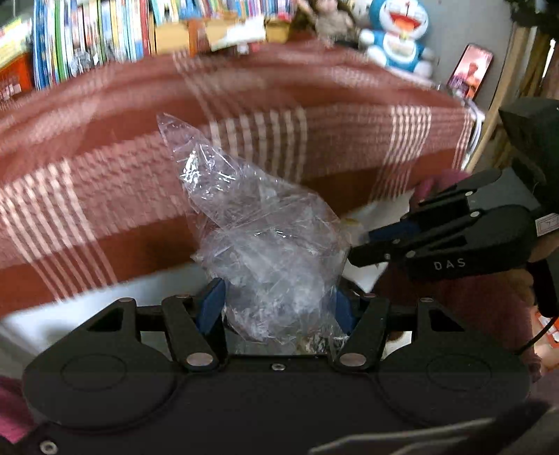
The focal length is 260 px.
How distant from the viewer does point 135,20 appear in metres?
0.479

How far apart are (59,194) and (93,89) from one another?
10.66 inches

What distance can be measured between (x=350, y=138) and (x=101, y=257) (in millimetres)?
286

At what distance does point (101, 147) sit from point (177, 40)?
1.982 feet

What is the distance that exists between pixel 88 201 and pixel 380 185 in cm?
34.3

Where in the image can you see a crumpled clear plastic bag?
[265, 245]

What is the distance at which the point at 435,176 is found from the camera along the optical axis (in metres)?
0.365

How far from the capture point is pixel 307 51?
0.527 m

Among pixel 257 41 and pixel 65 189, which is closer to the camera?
pixel 65 189

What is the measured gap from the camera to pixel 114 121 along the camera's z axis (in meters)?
0.207

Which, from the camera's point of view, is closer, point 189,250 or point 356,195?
point 189,250

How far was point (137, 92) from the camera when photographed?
26.8cm

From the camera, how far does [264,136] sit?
22.0cm

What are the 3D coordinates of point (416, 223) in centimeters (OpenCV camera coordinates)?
(11.4, 0.2, 19.3)

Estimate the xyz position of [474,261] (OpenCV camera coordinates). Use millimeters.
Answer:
(110, 23, 114)

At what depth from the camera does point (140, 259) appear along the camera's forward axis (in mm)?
242

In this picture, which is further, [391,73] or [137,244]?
[391,73]

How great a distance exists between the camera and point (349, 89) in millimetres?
309
